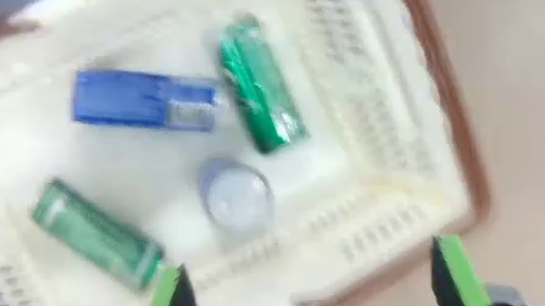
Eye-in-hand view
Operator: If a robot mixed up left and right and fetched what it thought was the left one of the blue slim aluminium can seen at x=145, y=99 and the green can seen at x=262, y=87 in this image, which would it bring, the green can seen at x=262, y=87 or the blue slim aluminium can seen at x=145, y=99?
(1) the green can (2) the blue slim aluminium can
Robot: (1)
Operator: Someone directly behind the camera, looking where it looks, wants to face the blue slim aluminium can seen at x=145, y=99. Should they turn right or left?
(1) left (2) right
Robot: (1)
